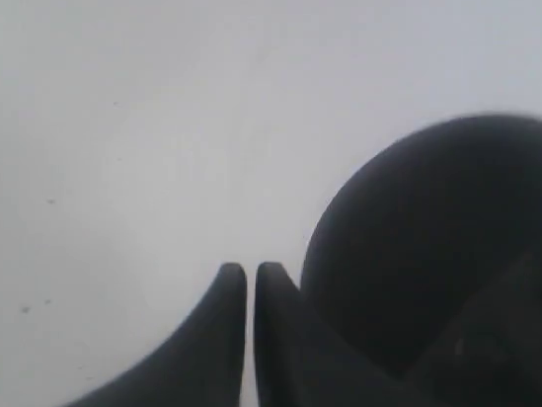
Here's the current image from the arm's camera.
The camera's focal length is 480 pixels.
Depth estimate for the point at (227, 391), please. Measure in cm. Estimated at 6 centimetres.
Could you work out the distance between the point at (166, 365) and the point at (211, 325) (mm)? About 15 millimetres, straight-line.
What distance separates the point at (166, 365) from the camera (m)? That's 0.07 metres.
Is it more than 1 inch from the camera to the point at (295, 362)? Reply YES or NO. YES
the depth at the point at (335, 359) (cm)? That's 7 centimetres.
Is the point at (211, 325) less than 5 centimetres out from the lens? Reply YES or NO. NO
